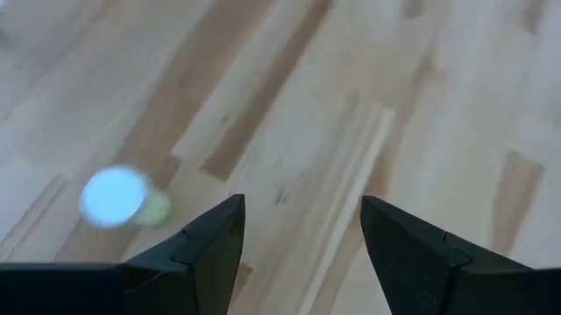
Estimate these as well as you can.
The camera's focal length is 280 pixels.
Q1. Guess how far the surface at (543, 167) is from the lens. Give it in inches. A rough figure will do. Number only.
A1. 9

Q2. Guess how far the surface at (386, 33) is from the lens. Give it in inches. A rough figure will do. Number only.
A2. 10

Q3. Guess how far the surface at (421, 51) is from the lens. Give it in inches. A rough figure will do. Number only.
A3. 10

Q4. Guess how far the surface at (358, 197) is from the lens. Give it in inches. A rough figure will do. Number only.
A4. 9

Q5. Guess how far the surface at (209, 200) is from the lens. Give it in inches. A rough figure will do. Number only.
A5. 8

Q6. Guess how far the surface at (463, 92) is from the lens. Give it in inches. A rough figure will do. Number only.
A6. 10

